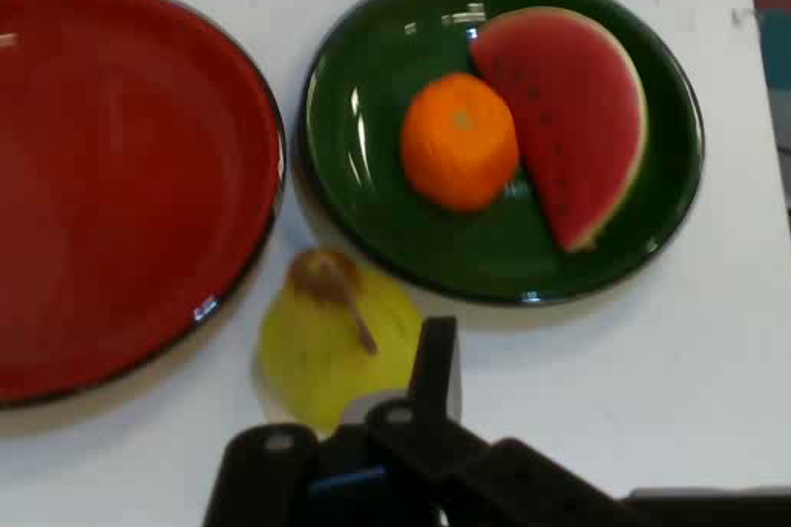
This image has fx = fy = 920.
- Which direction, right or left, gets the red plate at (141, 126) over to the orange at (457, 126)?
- Right.
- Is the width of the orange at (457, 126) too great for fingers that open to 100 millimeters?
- No.
